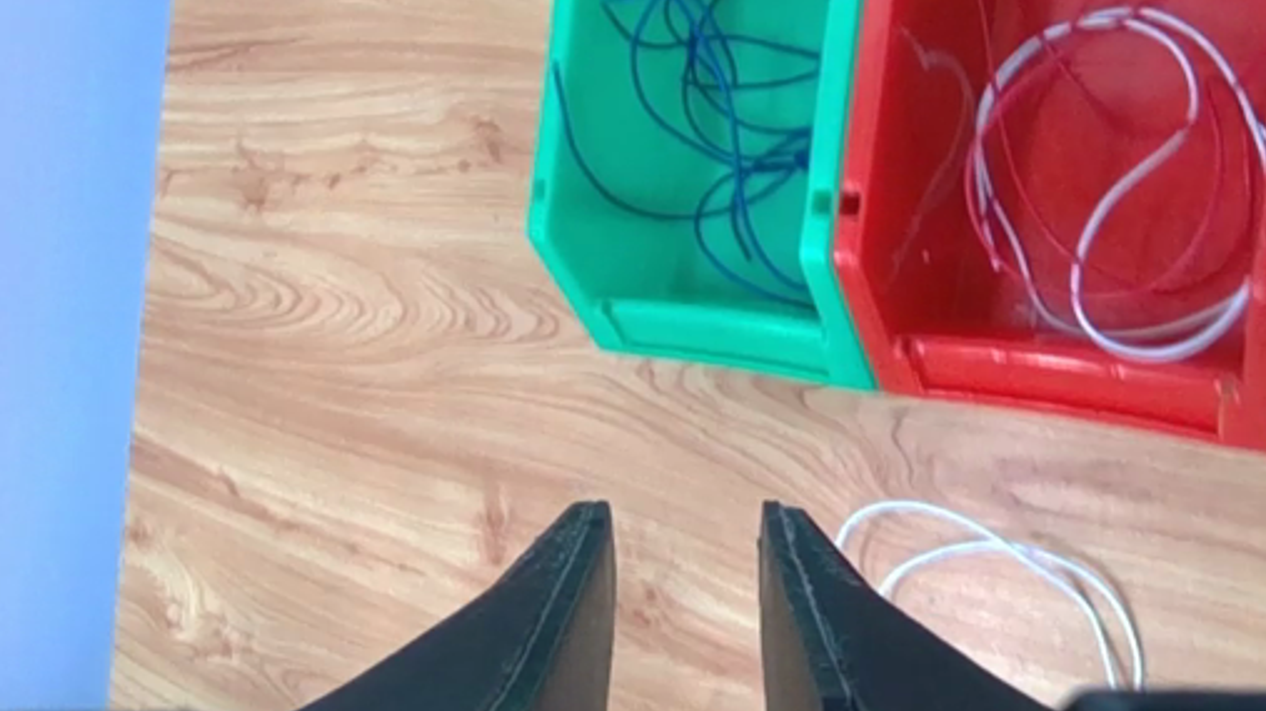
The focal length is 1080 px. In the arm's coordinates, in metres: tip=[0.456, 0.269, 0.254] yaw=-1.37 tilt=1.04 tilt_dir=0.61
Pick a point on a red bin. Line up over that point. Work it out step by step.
Red bin: at (1072, 380)
Spot straight below the gripper: (1105, 471)
Offset right in the picture ≈ 0.002 m
Offset up in the picture ≈ 0.028 m
Picture right, in the arm's axes = (cos(yaw), sin(yaw)) = (cos(-1.37), sin(-1.37)) = (0.199, -0.980)
Picture up, in the arm's axes = (-sin(yaw), cos(yaw)) = (0.980, 0.199)
Move = offset right · picture right + offset up · picture up = 0.002 · (0.199, -0.980) + 0.028 · (0.980, 0.199) = (0.028, 0.004) m
Target = tip + move = (0.456, 0.269) + (0.028, 0.004) = (0.484, 0.273) m
Length of the move = √(0.028² + 0.004²) = 0.028 m
Already lined up (within 0.02 m)? 0.028 ≥ 0.02, so no
